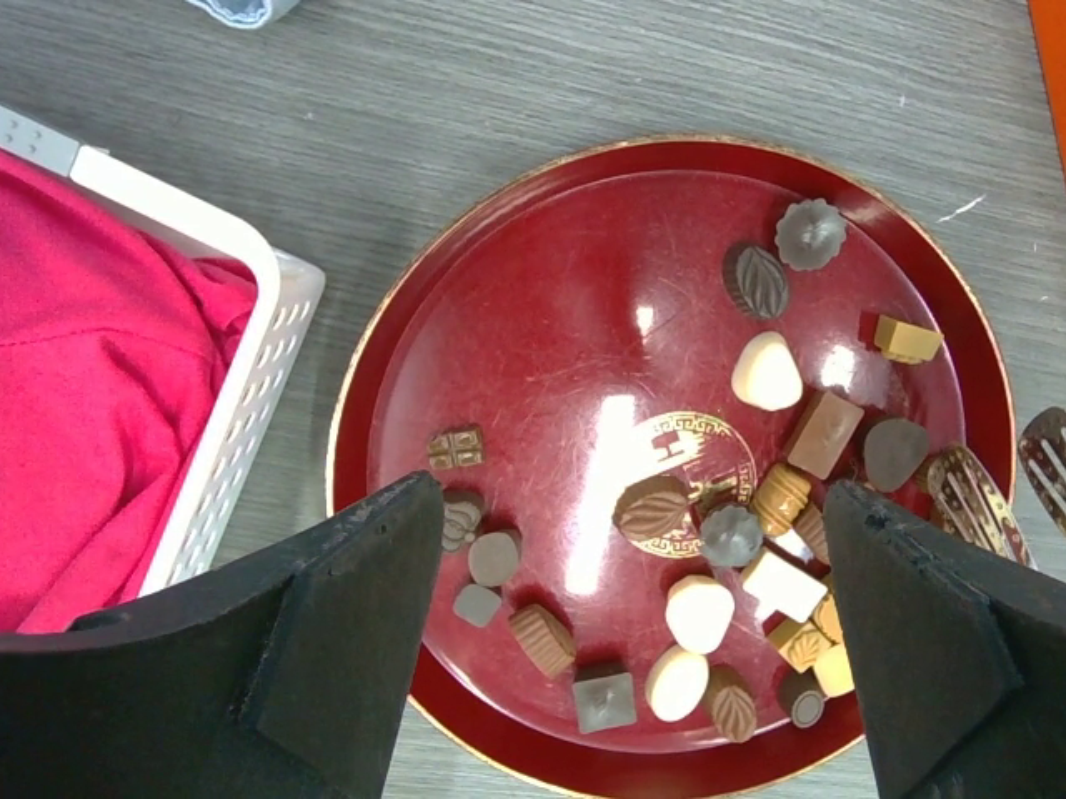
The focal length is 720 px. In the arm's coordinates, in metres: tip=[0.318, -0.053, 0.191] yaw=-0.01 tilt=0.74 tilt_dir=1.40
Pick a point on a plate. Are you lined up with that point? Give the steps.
Plate: pixel (557, 333)
Spot straight below the gripper: (582, 388)
Error right in the picture ≈ -0.010 m
Error up in the picture ≈ 0.024 m
Picture right, in the arm's axes = (cos(yaw), sin(yaw)) = (cos(-0.01), sin(-0.01)) = (1.000, -0.010)
Picture up, in the arm's axes = (-sin(yaw), cos(yaw)) = (0.010, 1.000)
Move = error right · picture right + error up · picture up = -0.010 · (1.000, -0.010) + 0.024 · (0.010, 1.000) = (-0.010, 0.024) m
Goal = tip + move = (0.318, -0.053) + (-0.010, 0.024) = (0.308, -0.029) m
Distance to move = √((-0.010)² + 0.024²) = 0.026 m
Lined up (within 0.02 m)? 0.026 ≥ 0.02, so no
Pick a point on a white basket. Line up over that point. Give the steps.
White basket: pixel (159, 208)
Spot straight below the gripper: (582, 388)
Error right in the picture ≈ -0.130 m
Error up in the picture ≈ 0.067 m
Picture right, in the arm's axes = (cos(yaw), sin(yaw)) = (cos(-0.01), sin(-0.01)) = (1.000, -0.010)
Picture up, in the arm's axes = (-sin(yaw), cos(yaw)) = (0.010, 1.000)
Move = error right · picture right + error up · picture up = -0.130 · (1.000, -0.010) + 0.067 · (0.010, 1.000) = (-0.129, 0.068) m
Goal = tip + move = (0.318, -0.053) + (-0.129, 0.068) = (0.189, 0.015) m
Distance to move = √((-0.129)² + 0.068²) = 0.146 m
Lined up before the move (within 0.02 m)? 0.146 ≥ 0.02, so no
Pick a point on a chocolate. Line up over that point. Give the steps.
Chocolate: pixel (542, 636)
Spot straight below the gripper: (582, 388)
Error right in the picture ≈ -0.021 m
Error up in the picture ≈ -0.108 m
Picture right, in the arm's axes = (cos(yaw), sin(yaw)) = (cos(-0.01), sin(-0.01)) = (1.000, -0.010)
Picture up, in the arm's axes = (-sin(yaw), cos(yaw)) = (0.010, 1.000)
Move = error right · picture right + error up · picture up = -0.021 · (1.000, -0.010) + (-0.108) · (0.010, 1.000) = (-0.022, -0.108) m
Goal = tip + move = (0.318, -0.053) + (-0.022, -0.108) = (0.296, -0.161) m
Distance to move = √((-0.022)² + (-0.108)²) = 0.110 m
Lined up before the move (within 0.02 m)? 0.110 ≥ 0.02, so no
